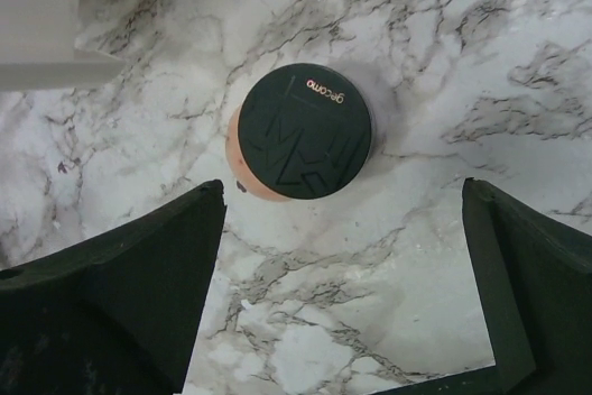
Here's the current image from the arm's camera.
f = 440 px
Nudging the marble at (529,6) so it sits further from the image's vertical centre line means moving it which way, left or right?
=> right
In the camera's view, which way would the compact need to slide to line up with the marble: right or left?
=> right
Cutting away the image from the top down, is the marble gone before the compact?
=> yes
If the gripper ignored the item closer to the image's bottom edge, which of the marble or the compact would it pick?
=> the marble
